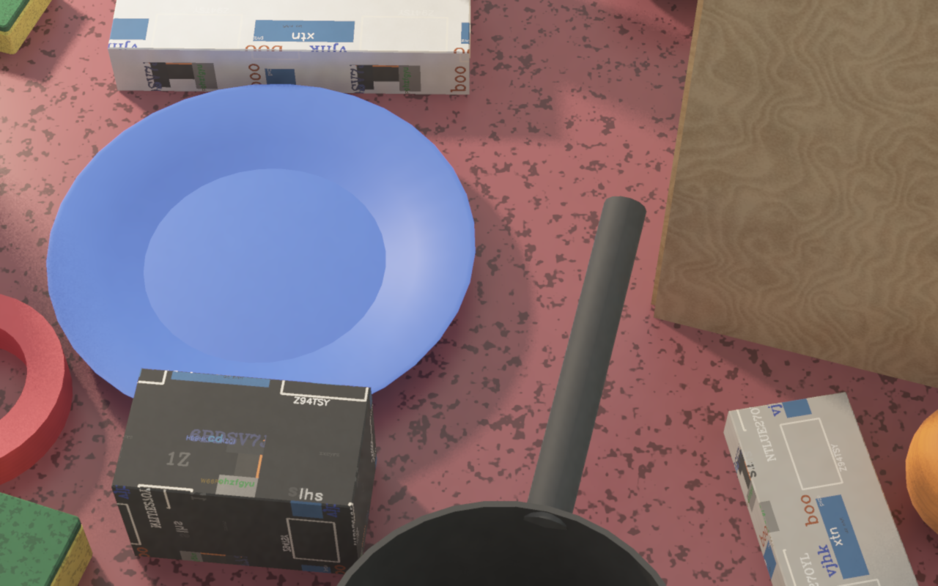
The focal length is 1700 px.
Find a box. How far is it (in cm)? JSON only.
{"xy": [292, 45], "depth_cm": 103.0}
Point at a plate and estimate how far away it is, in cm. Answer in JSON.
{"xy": [262, 242], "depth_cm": 98.6}
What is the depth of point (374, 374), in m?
0.92
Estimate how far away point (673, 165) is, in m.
0.87
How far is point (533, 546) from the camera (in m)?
0.81
